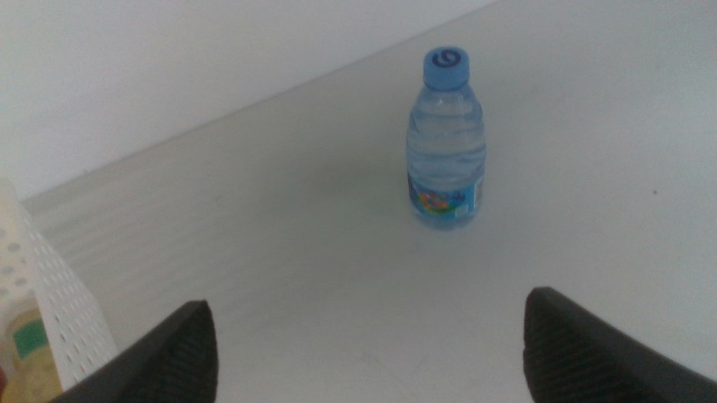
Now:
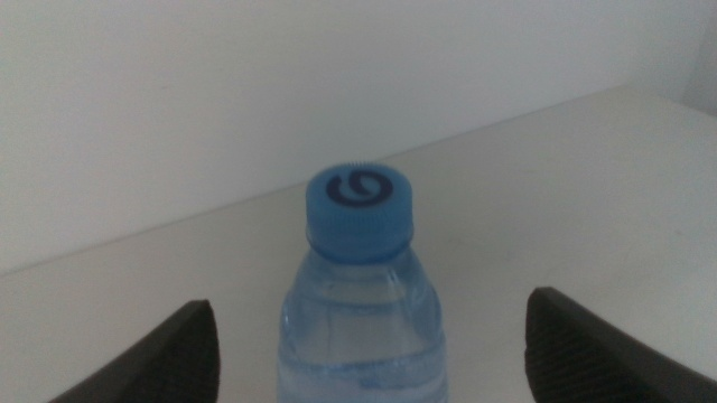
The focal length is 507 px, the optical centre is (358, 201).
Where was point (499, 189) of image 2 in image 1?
[543, 41]
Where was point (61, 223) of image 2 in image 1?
[253, 93]
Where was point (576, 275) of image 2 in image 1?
[591, 99]
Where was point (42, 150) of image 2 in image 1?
[243, 48]
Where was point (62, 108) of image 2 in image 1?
[254, 20]
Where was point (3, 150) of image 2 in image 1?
[224, 51]
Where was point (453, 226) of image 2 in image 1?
[507, 73]
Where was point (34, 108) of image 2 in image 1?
[239, 22]
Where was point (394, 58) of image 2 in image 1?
out of view
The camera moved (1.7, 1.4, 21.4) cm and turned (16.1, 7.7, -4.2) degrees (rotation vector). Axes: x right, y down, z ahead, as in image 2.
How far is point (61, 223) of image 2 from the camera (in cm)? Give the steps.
Match in image 1: (253, 93)
Lens distortion: small
With the camera's turn undone = (253, 93) rotated by (-16.1, -7.7, 4.2) degrees = (186, 226)
Parallax in x = 186 - 61 = 125 px
Pixels from centre = 186 - 358 = -172 px
Depth = (focal length × move right - pixels from centre × move ahead) / parallax = (507 × 1.7 - (-172) × 21.4) / 125 = (861.9 - (-3680.8)) / 125 = 4542.7 / 125 = 36.3 cm
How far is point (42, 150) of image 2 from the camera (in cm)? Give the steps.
Match in image 1: (243, 48)
Lens distortion: small
With the camera's turn undone = (243, 48) rotated by (-16.1, -7.7, 4.2) degrees = (182, 182)
Parallax in x = 182 - 42 = 140 px
Pixels from centre = 182 - 358 = -176 px
Depth = (focal length × move right - pixels from centre × move ahead) / parallax = (507 × 1.7 - (-176) × 21.4) / 140 = (861.9 - (-3766.4)) / 140 = 4628.3 / 140 = 33.1 cm
